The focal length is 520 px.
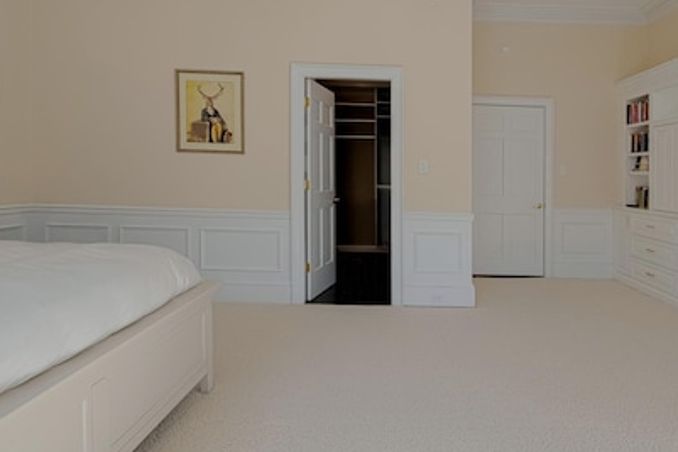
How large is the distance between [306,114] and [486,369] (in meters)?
2.74

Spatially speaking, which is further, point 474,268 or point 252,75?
point 474,268

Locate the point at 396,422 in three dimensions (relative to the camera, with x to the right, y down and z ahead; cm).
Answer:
(29, 94, 257)

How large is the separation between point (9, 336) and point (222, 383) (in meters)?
1.64

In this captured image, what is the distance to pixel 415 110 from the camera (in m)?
4.54

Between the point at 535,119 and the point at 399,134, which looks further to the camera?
the point at 535,119

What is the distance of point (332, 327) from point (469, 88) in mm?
2357

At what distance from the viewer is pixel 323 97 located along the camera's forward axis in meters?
5.29

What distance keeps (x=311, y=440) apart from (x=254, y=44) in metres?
3.45

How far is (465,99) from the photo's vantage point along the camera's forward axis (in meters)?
4.46

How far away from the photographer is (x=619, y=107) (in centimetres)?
555

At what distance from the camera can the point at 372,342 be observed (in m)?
3.77

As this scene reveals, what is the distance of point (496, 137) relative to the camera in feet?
19.1

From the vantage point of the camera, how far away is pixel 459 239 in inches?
181

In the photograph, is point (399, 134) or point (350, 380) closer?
point (350, 380)

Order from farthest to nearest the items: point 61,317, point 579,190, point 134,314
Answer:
point 579,190, point 134,314, point 61,317

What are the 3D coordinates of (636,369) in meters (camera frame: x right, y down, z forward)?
(1.84, 0.89, 3.07)

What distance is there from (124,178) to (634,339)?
175 inches

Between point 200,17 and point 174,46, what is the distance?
340 mm

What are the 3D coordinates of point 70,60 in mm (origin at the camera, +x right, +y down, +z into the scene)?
(-2338, -1482, 4827)

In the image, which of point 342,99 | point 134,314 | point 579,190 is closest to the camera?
point 134,314

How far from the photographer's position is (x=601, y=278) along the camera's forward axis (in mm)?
5730

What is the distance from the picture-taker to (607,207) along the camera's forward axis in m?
5.69
